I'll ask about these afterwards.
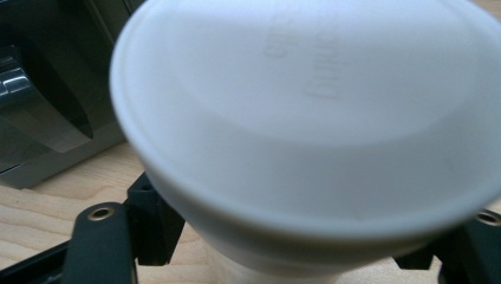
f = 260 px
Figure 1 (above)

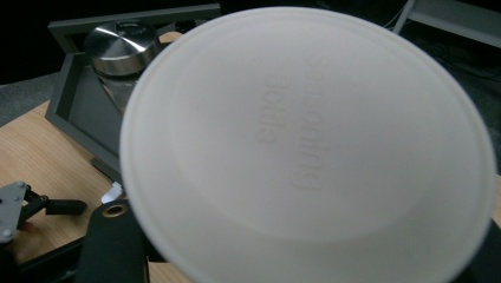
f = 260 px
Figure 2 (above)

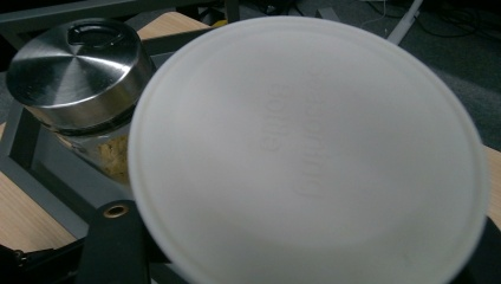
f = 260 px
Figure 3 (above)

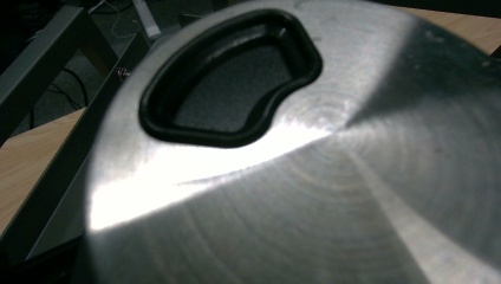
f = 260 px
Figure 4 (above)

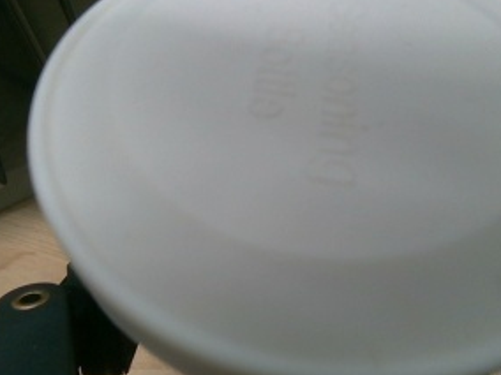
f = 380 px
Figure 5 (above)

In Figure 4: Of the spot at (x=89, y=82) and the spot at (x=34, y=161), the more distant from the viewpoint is the spot at (x=89, y=82).
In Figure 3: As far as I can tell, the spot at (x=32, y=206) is 31.5 centimetres from the camera.
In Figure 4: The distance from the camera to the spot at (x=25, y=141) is 39.1 centimetres.
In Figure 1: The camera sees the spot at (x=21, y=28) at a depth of 12.9 centimetres.
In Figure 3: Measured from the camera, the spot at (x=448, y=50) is 158.2 centimetres away.
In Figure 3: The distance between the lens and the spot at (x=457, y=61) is 153.1 centimetres.
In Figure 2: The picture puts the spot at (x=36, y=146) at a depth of 40.5 centimetres.
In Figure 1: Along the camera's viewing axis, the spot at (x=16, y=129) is 13.4 centimetres out.
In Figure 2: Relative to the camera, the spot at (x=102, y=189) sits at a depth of 36.4 centimetres.
